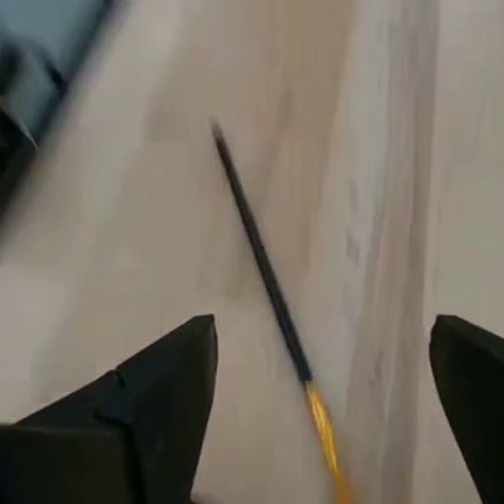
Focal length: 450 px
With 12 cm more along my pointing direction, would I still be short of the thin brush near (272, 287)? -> No
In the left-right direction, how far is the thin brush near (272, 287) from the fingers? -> Left: 1.3 cm
